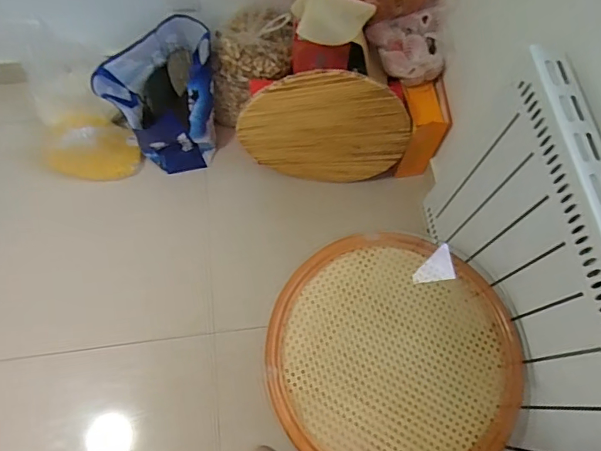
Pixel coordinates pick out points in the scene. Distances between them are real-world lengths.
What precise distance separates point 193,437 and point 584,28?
1303 millimetres

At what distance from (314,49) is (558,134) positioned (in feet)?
2.328

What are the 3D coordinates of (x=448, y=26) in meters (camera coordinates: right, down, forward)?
(0.398, -0.536, 1.210)

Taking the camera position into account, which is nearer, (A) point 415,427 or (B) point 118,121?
(A) point 415,427

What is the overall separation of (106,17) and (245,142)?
3.378 ft

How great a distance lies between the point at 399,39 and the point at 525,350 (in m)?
0.868

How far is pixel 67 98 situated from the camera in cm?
137.9

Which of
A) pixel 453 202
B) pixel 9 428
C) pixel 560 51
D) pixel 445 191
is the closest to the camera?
pixel 560 51

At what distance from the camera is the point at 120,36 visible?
1908mm

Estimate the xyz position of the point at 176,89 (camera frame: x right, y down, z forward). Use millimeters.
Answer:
(-400, -441, 1483)

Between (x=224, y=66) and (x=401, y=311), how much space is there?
0.909 m

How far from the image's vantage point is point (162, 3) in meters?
1.970

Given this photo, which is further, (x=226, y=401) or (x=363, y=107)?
(x=226, y=401)

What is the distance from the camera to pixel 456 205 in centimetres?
105.8

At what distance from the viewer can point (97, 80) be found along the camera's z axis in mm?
1328

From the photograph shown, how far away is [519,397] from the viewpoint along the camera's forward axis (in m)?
0.816

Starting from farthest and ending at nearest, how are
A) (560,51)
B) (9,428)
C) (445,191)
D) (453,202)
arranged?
(9,428) → (445,191) → (453,202) → (560,51)

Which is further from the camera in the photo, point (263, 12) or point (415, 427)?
point (263, 12)

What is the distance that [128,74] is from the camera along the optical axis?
1400mm

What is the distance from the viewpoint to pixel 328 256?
0.890 metres

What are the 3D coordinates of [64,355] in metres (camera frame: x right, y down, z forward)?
(-0.720, 0.398, 1.408)

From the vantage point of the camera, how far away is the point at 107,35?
1.880 m

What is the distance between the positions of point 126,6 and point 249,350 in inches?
58.78
